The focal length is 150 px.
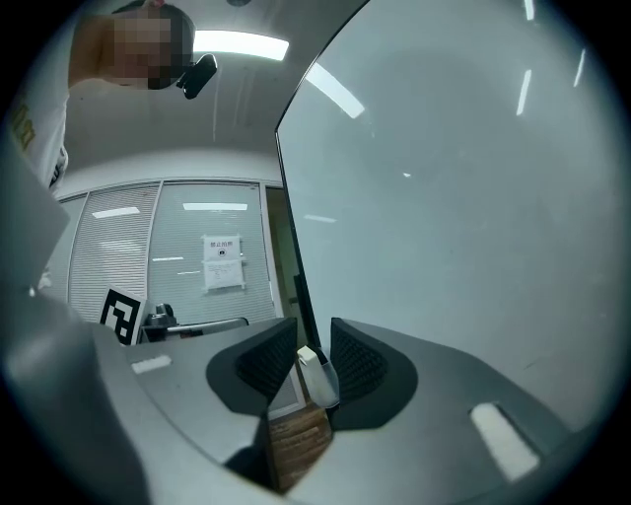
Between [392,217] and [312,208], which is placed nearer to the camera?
[392,217]

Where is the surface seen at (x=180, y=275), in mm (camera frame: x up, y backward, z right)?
(-208, -958, -1096)

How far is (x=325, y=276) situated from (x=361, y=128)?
260 mm

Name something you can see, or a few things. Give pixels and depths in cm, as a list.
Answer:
- box (317,378): 21.0 cm

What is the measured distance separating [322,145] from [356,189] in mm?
140

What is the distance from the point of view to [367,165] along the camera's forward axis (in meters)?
0.19

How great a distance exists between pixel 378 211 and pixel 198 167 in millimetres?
1968

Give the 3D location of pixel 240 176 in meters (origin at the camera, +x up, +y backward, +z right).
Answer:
(0.834, -1.476, -0.855)

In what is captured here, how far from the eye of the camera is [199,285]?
1013mm

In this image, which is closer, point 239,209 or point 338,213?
point 338,213

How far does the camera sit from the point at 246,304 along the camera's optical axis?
1.15 m

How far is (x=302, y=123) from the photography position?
32.4 centimetres

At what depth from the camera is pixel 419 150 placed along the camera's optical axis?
12.9 cm

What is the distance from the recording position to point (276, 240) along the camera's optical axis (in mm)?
1476

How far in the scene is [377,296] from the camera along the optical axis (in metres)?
0.19

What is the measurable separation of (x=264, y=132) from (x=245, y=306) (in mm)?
2297

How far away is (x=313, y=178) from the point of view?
0.30 metres

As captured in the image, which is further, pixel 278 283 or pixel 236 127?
pixel 236 127
